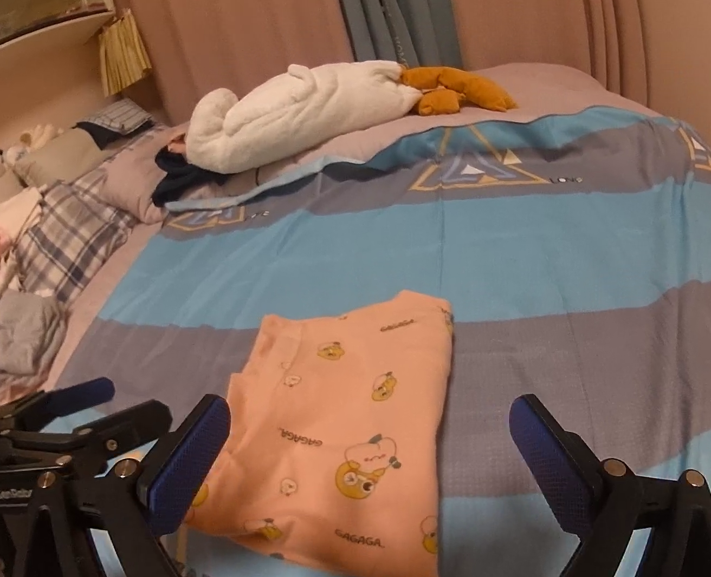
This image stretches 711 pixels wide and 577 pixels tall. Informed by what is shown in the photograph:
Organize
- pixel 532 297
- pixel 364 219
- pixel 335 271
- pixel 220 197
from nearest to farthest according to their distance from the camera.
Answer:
1. pixel 532 297
2. pixel 335 271
3. pixel 364 219
4. pixel 220 197

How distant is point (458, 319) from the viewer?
314mm

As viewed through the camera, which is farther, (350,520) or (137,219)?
(137,219)

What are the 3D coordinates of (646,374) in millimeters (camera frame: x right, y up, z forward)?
(242, -70, 193)

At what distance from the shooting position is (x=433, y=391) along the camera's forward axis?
0.22 m

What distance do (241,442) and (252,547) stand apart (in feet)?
0.28

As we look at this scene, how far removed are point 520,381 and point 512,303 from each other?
93mm

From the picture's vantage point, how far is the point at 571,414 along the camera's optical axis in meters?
0.20

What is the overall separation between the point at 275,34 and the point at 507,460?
1.58 m

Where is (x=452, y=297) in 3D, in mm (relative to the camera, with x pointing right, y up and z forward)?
(101, -9, 339)

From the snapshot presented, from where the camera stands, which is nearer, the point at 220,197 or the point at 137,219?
the point at 220,197

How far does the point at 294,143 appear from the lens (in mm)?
659

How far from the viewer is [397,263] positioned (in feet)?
1.34

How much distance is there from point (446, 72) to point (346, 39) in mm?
683

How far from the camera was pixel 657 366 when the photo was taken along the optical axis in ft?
0.63

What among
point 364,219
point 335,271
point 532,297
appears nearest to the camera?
point 532,297

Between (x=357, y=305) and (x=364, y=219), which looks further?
(x=364, y=219)

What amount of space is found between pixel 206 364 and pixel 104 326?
0.32 m

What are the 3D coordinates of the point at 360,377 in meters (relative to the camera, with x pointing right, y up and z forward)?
(0.004, -0.075, 0.275)

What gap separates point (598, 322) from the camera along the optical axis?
254mm

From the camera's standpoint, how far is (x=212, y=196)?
777 millimetres

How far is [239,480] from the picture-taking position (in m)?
0.19

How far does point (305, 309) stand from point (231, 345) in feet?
0.33
